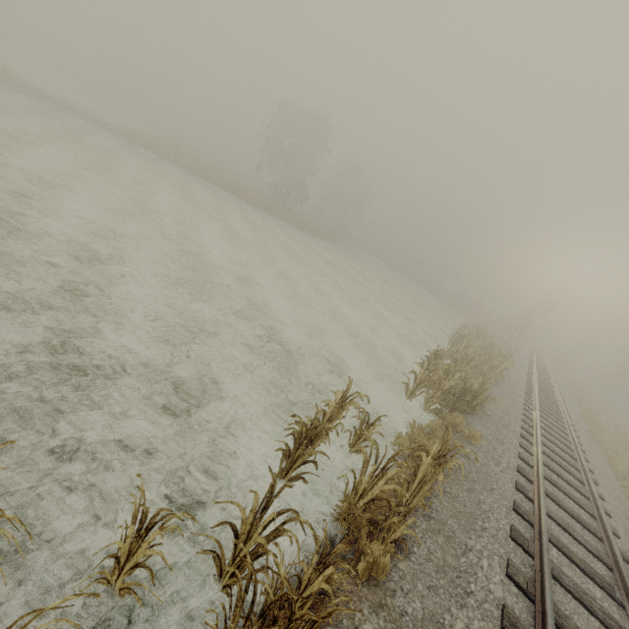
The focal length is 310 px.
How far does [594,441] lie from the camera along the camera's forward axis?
52.1 ft

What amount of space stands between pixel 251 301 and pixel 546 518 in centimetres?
986

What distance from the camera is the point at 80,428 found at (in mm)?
4355

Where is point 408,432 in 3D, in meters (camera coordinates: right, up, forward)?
(2.38, -3.00, 7.97)

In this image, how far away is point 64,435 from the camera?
13.7 ft

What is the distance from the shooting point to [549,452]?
1049 cm

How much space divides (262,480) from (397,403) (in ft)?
20.0

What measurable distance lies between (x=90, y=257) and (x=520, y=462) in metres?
12.8

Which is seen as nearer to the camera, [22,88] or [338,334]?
[338,334]

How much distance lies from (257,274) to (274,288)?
3.84 ft

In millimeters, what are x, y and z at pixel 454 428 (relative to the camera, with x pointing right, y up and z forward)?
(4070, -3328, 9141)

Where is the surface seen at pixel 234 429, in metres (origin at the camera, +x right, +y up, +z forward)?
(-1.46, -2.11, 5.73)

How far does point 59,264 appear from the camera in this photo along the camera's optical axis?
289 inches

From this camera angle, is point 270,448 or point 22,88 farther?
point 22,88

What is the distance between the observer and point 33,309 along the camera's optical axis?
5.78 meters

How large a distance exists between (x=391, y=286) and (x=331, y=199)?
960 inches

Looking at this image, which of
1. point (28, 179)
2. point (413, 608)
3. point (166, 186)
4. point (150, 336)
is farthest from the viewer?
point (166, 186)

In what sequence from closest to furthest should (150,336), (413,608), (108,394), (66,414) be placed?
(413,608)
(66,414)
(108,394)
(150,336)

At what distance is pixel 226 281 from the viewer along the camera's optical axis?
11781 millimetres

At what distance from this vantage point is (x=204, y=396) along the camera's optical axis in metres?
6.08

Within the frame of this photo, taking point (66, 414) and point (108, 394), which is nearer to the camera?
point (66, 414)

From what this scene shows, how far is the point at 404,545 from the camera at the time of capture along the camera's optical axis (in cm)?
413
